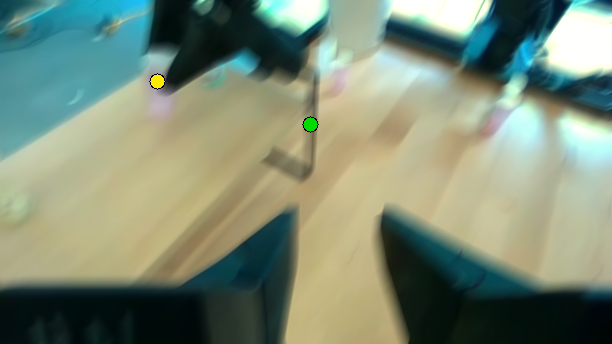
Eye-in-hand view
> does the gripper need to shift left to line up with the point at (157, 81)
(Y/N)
Y.
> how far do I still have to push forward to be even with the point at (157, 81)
0.196m.
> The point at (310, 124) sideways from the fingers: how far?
0.008m to the left.
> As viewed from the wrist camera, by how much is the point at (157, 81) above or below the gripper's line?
0.040m up.
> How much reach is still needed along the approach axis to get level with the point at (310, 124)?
0.280m.
